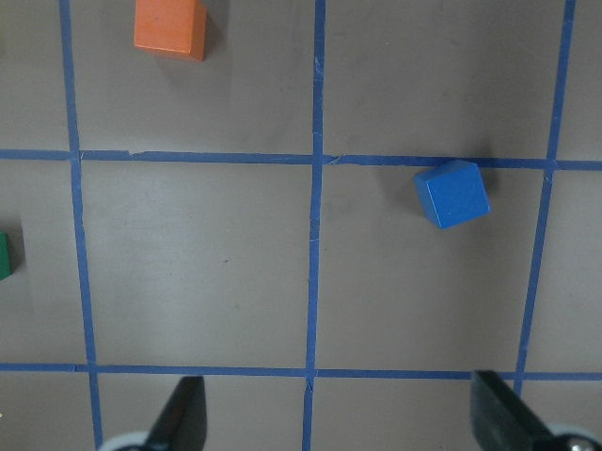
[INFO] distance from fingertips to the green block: 17.4 inches
